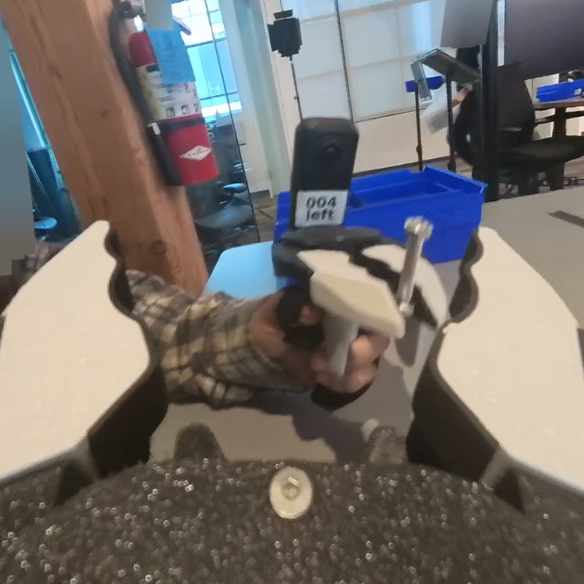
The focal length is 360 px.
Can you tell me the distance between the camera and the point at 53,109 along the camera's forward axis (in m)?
0.641

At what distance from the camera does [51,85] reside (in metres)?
0.621

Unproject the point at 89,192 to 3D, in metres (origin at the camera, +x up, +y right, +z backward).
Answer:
(0.206, -0.407, -0.709)

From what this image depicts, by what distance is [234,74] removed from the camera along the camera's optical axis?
4.104 metres

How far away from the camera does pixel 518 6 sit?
308.9 cm

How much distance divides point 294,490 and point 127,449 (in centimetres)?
3.4

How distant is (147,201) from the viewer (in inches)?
27.99

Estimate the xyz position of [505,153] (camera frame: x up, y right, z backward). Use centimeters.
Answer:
(89.3, 134.7, -219.7)

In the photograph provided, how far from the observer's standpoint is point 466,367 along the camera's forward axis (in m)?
0.074

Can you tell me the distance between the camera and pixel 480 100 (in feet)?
3.722

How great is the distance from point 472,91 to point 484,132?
1.152 metres

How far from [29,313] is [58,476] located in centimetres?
4.1

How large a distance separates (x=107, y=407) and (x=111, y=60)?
0.765 meters

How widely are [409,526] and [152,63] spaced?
789 mm

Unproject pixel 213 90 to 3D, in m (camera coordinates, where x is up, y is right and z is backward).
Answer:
(2.497, -0.984, -4.164)

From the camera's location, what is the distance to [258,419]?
1.066 ft

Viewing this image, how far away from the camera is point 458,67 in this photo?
5.426 feet
